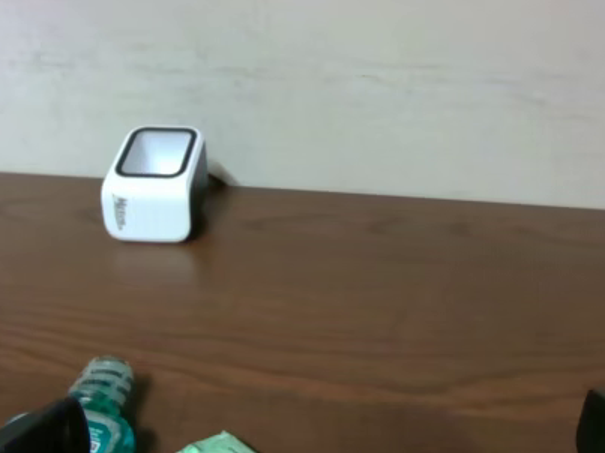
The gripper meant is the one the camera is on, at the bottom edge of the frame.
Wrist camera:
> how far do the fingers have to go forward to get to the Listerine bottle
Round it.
15 centimeters
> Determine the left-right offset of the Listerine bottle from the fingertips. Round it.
Left 13 centimeters
